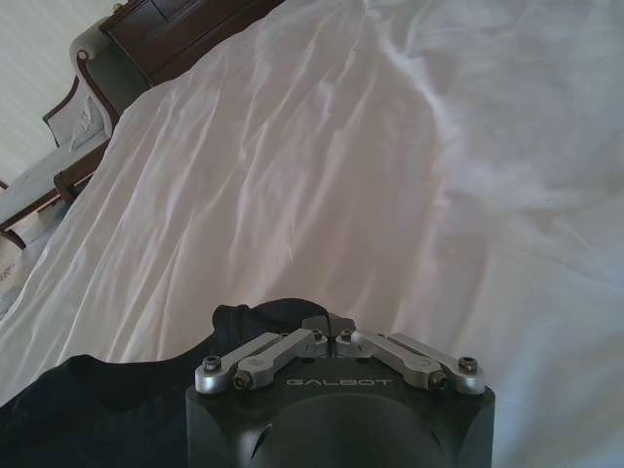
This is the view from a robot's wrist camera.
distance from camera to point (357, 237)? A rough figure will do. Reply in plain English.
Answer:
Maybe 36 cm.
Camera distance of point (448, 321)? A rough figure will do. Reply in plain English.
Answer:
Approximately 27 cm.
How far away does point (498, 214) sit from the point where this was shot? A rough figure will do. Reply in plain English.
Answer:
Somewhere near 30 cm.
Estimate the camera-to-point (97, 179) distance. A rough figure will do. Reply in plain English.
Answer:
That's 93 cm.
